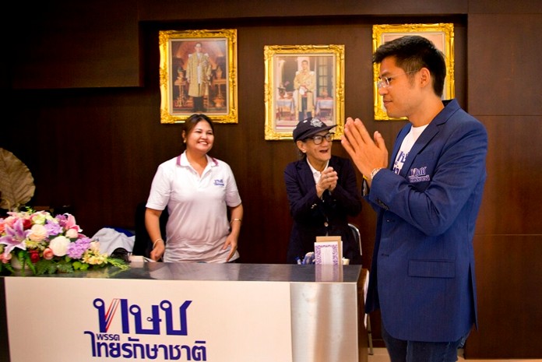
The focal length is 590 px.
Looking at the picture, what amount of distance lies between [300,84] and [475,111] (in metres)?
1.29

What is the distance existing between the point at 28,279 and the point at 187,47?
2603mm

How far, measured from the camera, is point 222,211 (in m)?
3.86

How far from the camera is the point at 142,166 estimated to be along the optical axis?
4609 mm

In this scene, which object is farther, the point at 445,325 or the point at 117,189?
the point at 117,189

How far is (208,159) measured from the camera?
156 inches

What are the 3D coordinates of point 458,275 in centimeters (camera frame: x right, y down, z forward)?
(63, 32, 198)

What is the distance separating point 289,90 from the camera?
4.47 meters

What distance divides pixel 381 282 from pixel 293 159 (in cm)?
247

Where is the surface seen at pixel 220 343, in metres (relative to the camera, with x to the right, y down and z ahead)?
(-0.19, 0.60, 2.18)

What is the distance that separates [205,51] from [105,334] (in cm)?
273

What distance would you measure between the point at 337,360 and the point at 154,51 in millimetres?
3158

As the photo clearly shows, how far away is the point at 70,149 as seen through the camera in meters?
4.64

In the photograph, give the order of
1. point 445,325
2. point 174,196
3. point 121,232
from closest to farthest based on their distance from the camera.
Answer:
point 445,325 < point 174,196 < point 121,232

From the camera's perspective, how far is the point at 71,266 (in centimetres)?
242

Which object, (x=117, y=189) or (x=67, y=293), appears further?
(x=117, y=189)

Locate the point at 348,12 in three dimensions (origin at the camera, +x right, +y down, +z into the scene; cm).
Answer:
(56, -122, 428)

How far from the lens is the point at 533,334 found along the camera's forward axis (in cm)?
438

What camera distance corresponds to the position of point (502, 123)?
14.1ft

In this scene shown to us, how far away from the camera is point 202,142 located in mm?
3848

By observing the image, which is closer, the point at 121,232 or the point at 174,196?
the point at 174,196

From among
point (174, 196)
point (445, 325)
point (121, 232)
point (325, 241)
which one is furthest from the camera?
point (121, 232)

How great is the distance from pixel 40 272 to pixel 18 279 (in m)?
0.09
